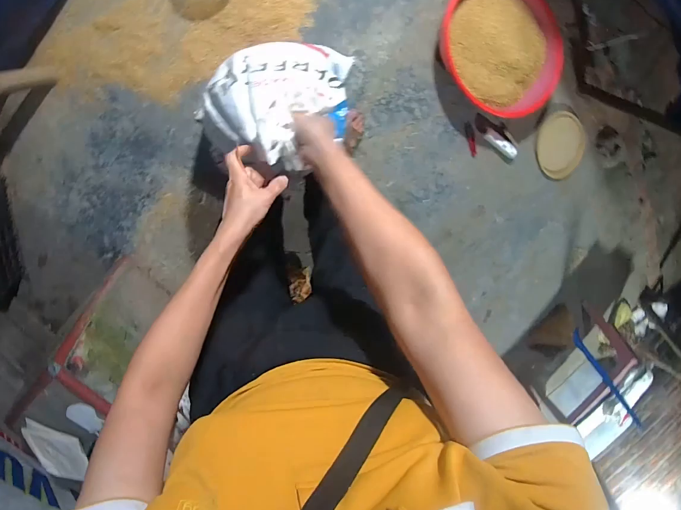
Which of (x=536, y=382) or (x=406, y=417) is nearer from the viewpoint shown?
(x=406, y=417)

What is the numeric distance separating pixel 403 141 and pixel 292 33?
48.4 centimetres

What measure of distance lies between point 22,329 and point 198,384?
1.442 m

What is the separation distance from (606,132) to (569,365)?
4.732 feet

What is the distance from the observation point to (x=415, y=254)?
1.094 feet

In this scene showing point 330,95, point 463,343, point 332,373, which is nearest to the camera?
point 463,343

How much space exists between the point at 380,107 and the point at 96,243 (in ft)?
3.588

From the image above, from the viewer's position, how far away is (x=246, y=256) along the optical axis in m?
0.659

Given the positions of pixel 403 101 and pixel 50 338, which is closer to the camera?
pixel 403 101

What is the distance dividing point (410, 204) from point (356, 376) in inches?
37.85

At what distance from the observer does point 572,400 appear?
1838 millimetres

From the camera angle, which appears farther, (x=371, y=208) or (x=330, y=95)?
(x=330, y=95)

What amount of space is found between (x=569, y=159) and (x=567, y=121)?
15.4 centimetres

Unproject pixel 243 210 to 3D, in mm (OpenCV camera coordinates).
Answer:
(-117, -53, 433)

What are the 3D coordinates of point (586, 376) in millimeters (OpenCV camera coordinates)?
(1526, 781, 1815)

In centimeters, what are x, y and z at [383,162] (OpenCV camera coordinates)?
(13.8, -29.4, 114.7)

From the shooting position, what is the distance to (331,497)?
0.665ft

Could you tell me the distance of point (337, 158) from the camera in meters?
0.412

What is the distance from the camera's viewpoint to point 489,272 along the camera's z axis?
1.465 metres

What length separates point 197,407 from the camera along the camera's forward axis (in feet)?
1.338

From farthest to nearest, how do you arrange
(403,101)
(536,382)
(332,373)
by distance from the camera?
(536,382)
(403,101)
(332,373)

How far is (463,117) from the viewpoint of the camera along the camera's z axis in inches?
44.56

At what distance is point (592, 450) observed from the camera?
6.267ft
